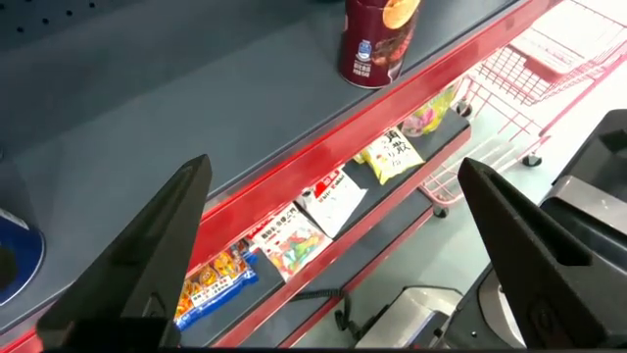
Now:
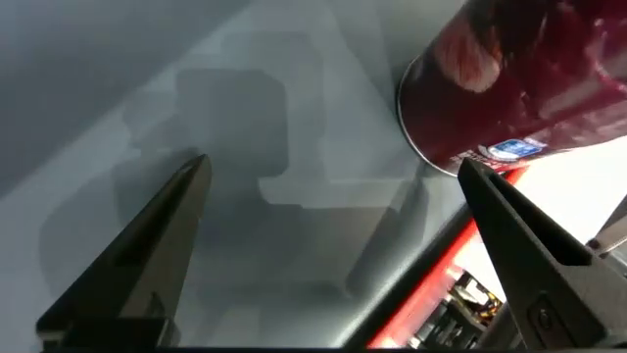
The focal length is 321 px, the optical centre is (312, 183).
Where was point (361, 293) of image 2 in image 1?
[321, 113]
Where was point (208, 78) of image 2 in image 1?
[266, 46]
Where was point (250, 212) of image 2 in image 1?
[277, 86]
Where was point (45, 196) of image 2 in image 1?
[195, 75]
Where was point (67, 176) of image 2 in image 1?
[205, 70]
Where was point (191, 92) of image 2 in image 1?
[259, 49]
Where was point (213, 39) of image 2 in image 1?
[270, 34]
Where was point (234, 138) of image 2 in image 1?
[274, 63]
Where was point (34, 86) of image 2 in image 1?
[198, 44]
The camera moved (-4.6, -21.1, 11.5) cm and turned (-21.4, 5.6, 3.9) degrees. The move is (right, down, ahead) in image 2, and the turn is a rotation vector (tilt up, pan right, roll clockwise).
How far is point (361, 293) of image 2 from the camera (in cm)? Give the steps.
Same point in image 1: (321, 113)
Lens distortion: small
Without the rotation = (321, 113) rotated by (21.4, -5.6, -3.9) degrees = (278, -31)
Parallax in y = -31 - 293 = -324 px
Pixels from centre = -31 - 183 = -214 px
Depth = (focal length × move down - pixels from centre × move ahead) / parallax = (321 × (-21.1) - (-214) × 11.5) / (-324) = (-6773.1 - (-2461)) / (-324) = -4312.1 / (-324) = 13.3 cm
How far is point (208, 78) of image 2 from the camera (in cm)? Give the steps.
Same point in image 1: (266, 46)
Lens distortion: small
Without the rotation = (266, 46) rotated by (21.4, -5.6, -3.9) degrees = (197, -133)
Parallax in y = -133 - 78 = -211 px
Pixels from centre = -133 - 183 = -316 px
Depth = (focal length × move down - pixels from centre × move ahead) / parallax = (321 × (-21.1) - (-316) × 11.5) / (-211) = (-6773.1 - (-3634)) / (-211) = -3139.1 / (-211) = 14.9 cm
